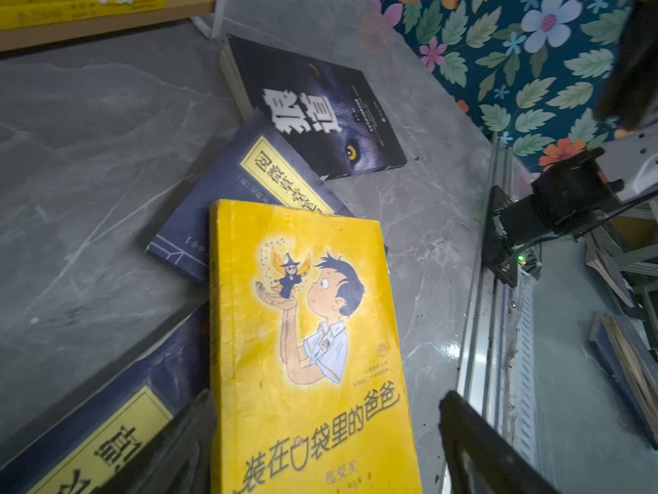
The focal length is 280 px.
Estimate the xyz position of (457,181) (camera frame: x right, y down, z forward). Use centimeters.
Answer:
(22.3, -10.5, 47.5)

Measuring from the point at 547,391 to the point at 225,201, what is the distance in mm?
452

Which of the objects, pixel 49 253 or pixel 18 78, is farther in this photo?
pixel 18 78

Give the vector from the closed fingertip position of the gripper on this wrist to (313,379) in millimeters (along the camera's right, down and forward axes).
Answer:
(-12, 31, 88)

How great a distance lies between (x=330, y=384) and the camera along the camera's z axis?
7.42 inches

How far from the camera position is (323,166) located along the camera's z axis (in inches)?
11.55

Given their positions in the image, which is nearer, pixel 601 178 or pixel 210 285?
pixel 210 285

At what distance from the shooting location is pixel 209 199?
0.196 meters

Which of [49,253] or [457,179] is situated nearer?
[49,253]

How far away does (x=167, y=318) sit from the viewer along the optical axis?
18.0 centimetres

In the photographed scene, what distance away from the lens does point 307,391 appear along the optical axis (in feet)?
0.586

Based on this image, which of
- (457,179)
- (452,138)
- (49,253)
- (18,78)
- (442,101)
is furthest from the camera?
(442,101)

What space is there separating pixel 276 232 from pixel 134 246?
0.306 ft

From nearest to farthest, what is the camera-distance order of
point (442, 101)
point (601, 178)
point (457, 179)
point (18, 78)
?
1. point (18, 78)
2. point (601, 178)
3. point (457, 179)
4. point (442, 101)

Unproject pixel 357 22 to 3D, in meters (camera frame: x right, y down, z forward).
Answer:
(0.053, -0.388, 0.511)

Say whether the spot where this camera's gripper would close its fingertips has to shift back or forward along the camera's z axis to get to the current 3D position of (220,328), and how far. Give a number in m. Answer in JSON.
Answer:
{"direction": "forward", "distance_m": 0.064}

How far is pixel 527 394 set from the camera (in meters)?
0.339

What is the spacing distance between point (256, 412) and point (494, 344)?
0.316m

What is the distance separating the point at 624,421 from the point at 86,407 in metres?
0.698

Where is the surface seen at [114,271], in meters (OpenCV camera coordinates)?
(-0.135, 0.014, 0.175)

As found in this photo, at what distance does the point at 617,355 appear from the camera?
49.3cm

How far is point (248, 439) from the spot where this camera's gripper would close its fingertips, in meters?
0.085

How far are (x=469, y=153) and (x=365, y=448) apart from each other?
1.744ft

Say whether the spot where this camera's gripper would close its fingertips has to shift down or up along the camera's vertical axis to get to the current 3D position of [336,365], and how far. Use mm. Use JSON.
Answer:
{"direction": "down", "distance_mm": 28}

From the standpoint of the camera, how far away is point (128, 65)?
235 millimetres

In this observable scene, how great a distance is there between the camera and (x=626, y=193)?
0.318 meters

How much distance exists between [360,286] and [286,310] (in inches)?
2.74
